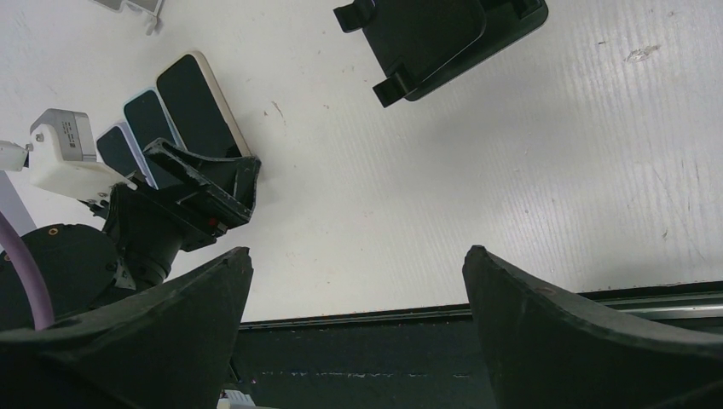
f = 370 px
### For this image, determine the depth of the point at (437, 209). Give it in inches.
12.8 inches

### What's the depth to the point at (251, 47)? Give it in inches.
14.0 inches

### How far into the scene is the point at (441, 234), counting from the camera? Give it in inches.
13.1 inches

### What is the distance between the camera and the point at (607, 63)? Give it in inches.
9.5 inches

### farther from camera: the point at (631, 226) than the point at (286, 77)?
Nope

